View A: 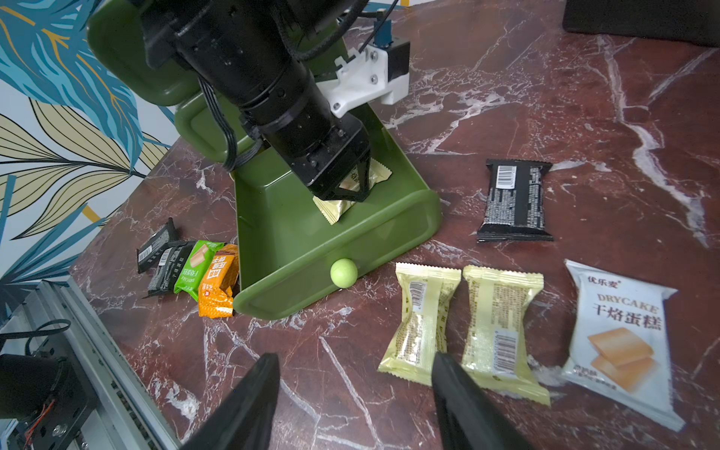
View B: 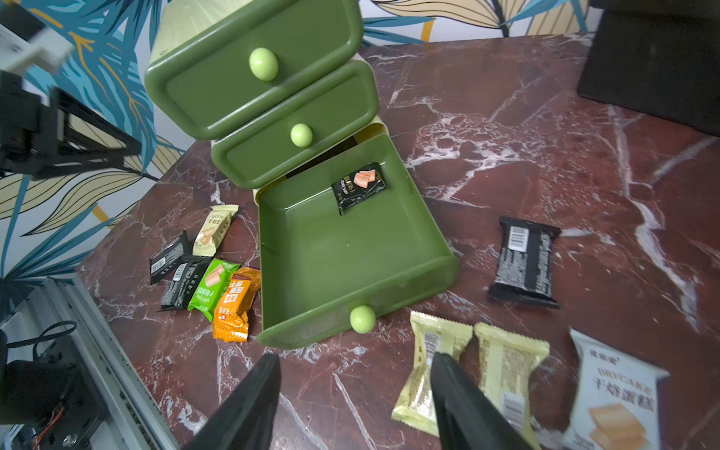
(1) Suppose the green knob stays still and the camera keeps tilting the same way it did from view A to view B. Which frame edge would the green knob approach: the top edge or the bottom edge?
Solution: the top edge
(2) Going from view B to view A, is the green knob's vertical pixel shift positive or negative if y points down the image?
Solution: positive
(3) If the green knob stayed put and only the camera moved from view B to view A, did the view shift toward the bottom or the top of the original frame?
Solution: the top
